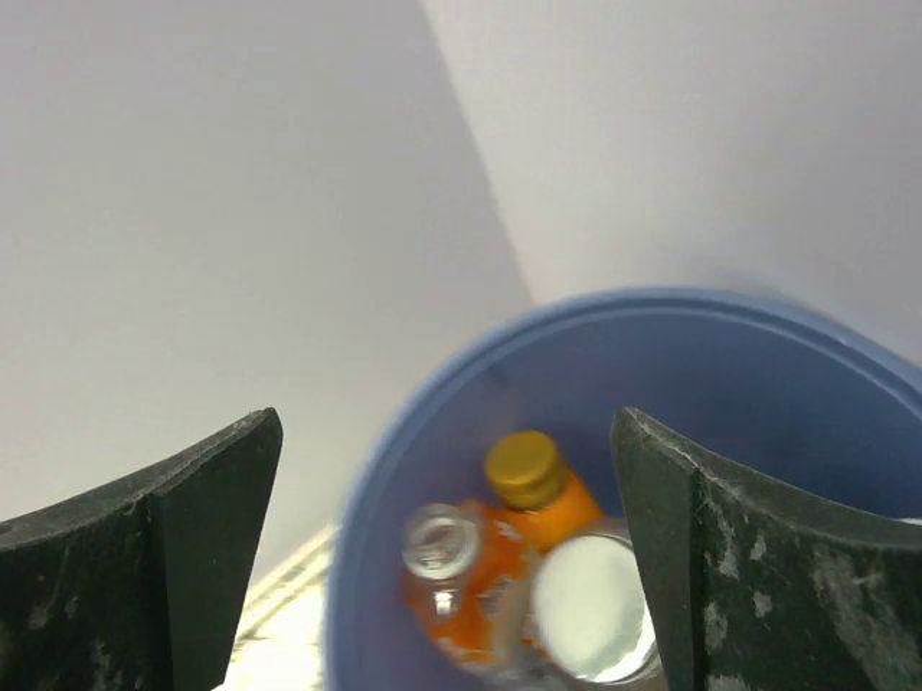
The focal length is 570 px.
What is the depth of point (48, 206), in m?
0.274
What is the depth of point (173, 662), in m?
0.095
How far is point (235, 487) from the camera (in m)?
0.121
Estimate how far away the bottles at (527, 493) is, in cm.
28.9
